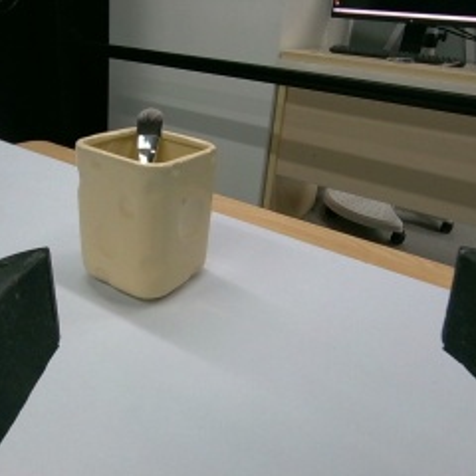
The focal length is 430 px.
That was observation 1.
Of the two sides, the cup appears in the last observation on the left.
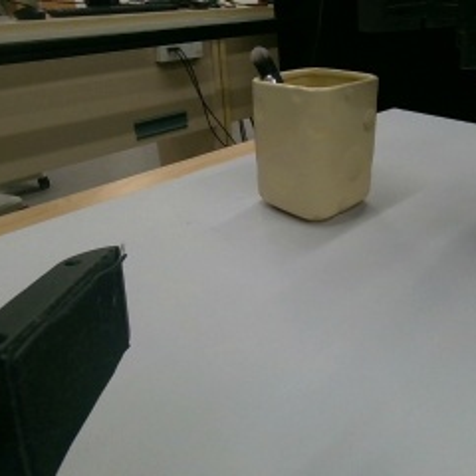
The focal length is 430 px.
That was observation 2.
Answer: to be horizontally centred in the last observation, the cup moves left.
